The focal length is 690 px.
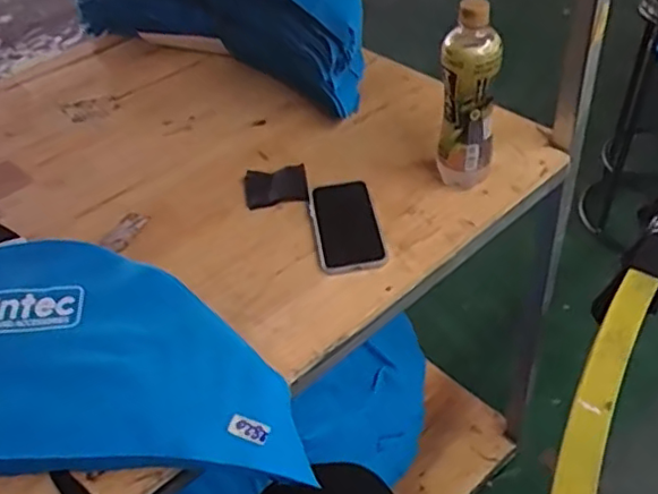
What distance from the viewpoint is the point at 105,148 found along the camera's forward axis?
37.85 inches

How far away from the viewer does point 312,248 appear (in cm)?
77.4

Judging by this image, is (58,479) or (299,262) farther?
(299,262)

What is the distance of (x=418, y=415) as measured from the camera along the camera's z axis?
42.99 inches

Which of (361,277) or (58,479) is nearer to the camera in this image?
(58,479)

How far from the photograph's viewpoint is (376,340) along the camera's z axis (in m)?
1.083

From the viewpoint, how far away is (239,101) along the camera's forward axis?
102.0 cm

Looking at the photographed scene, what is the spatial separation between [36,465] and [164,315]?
0.526 feet

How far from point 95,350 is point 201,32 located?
2.168ft

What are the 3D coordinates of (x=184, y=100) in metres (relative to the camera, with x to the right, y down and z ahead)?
(-0.219, -0.221, 1.039)

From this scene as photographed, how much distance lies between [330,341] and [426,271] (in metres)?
0.140

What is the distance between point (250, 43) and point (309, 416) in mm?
609

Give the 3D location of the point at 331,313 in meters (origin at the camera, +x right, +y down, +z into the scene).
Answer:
(0.002, 0.067, 0.698)

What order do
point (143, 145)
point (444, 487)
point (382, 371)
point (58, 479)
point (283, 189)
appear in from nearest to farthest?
point (58, 479), point (283, 189), point (143, 145), point (382, 371), point (444, 487)

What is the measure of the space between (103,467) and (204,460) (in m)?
0.093

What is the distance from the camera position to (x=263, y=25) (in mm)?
1061

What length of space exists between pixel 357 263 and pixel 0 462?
381 mm

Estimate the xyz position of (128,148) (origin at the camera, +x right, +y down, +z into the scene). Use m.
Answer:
(-0.281, -0.137, 0.968)

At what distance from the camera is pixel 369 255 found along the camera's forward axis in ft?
2.435

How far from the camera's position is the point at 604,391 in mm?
753

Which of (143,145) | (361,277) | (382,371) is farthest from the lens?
(382,371)

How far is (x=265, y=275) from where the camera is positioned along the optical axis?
74.6 cm

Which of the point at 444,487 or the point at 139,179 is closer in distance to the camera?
the point at 139,179
